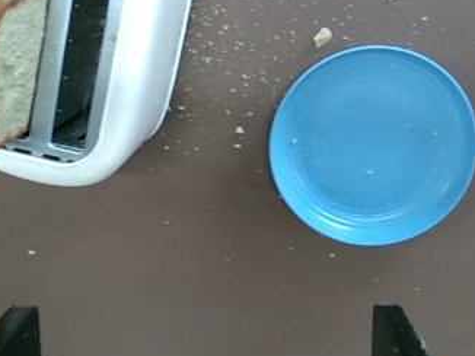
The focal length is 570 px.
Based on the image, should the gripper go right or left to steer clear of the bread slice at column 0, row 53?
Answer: Right
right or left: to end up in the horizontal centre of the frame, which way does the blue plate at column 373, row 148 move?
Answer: Left
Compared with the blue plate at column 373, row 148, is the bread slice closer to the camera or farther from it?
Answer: Closer
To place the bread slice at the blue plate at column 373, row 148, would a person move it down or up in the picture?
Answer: Down
